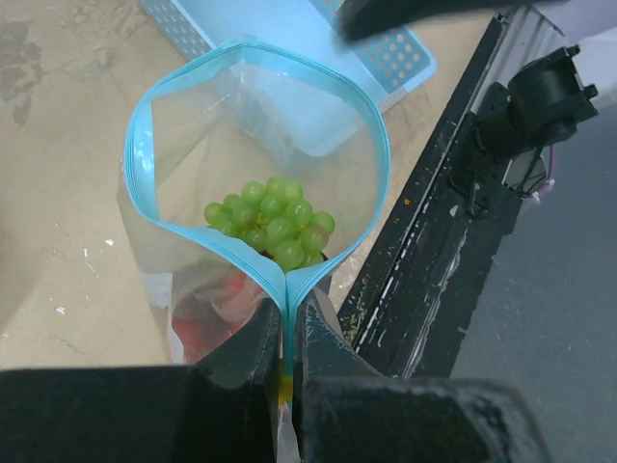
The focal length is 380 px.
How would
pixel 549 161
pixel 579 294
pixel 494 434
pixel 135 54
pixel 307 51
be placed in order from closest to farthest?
pixel 494 434 < pixel 135 54 < pixel 307 51 < pixel 579 294 < pixel 549 161

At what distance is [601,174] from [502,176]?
204 millimetres

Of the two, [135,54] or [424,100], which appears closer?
[135,54]

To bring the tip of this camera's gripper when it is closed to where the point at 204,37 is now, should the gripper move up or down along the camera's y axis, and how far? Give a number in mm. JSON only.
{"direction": "up", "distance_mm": 208}

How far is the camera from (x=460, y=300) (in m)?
0.45

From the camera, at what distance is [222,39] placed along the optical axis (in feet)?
1.45

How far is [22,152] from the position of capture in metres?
0.35

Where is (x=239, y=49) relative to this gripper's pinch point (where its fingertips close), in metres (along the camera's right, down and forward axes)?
(-0.032, -0.125, 0.054)

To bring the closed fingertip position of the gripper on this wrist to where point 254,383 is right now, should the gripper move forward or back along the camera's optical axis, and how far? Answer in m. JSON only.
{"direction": "back", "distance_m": 0.084}

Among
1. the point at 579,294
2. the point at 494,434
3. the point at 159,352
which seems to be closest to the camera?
the point at 494,434

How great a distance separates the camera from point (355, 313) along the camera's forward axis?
0.41 m

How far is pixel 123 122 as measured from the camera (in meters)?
0.39

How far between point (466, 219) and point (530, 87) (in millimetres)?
165

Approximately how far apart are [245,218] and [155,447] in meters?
0.24

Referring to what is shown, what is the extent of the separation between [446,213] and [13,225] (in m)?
0.46

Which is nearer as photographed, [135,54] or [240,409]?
[240,409]

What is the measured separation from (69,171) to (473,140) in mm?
485

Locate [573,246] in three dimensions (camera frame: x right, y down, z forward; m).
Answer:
(0.367, 0.016, 0.524)

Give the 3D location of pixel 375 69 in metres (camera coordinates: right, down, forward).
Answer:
(0.080, -0.212, 0.481)

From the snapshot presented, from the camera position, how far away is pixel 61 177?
35.5 centimetres

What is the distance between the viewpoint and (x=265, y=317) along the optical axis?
111 millimetres

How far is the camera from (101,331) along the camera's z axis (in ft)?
1.10

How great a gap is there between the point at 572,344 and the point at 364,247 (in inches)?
12.14

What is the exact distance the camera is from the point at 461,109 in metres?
0.53

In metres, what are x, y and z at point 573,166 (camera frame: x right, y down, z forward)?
(0.395, -0.104, 0.564)

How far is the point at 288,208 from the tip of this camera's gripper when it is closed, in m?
0.12
